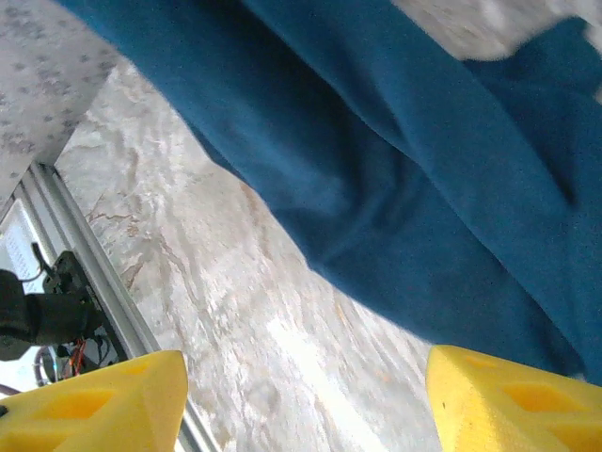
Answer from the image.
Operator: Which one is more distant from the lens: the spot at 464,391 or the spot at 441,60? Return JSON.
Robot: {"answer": "spot at 441,60"}
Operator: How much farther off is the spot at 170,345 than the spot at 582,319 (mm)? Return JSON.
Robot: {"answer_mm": 170}
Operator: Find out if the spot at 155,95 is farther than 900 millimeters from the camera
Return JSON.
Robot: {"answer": false}
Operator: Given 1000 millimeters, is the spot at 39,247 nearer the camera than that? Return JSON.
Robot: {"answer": true}
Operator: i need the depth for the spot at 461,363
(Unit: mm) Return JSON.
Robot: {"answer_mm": 79}
